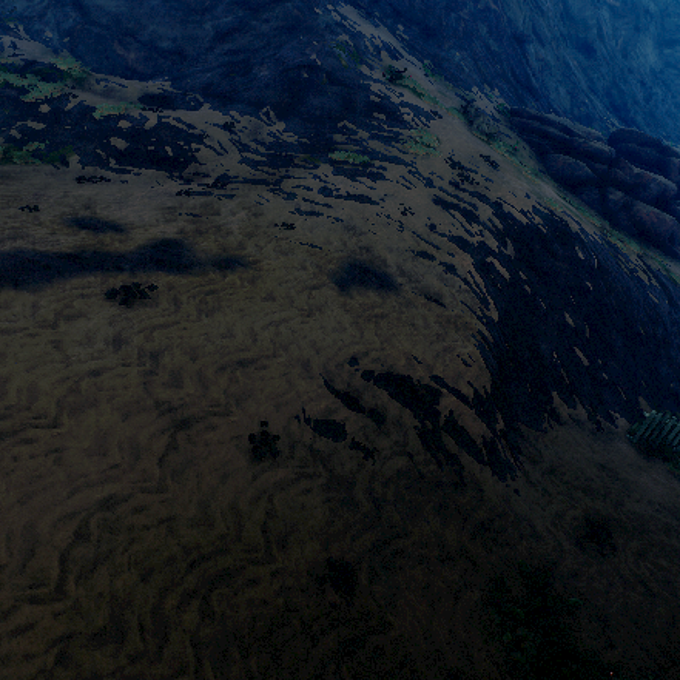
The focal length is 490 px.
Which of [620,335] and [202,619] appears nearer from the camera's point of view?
[202,619]

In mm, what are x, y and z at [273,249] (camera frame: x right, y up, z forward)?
(-1419, 1948, 10595)

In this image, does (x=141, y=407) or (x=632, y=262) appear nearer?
(x=141, y=407)

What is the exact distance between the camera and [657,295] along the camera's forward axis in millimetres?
18278

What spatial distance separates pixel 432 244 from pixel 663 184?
1938cm

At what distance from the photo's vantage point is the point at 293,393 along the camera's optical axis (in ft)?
23.9

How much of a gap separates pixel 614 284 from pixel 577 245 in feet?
6.10

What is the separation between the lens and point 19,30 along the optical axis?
21707 mm

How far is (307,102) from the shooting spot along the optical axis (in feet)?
62.6

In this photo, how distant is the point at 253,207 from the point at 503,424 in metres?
7.89

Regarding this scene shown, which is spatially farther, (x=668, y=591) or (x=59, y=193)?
(x=59, y=193)

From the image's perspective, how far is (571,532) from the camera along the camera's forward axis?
7962 mm

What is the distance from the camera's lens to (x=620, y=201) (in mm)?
23260

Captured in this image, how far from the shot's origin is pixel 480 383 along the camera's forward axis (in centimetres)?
914

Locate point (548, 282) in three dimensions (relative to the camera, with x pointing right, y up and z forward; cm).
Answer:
(611, 167, 1443)

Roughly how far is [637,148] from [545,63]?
1196 centimetres

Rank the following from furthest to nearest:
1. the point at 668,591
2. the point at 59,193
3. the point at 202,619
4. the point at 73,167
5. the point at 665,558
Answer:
the point at 73,167 > the point at 59,193 > the point at 665,558 > the point at 668,591 > the point at 202,619

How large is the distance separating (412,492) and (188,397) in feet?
11.2

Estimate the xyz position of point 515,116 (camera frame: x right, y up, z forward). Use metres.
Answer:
(9.44, 11.99, 26.39)

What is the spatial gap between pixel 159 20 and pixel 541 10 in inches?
1147

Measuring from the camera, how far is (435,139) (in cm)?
1764

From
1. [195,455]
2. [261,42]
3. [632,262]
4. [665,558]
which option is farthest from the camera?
[261,42]

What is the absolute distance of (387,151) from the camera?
16230 mm
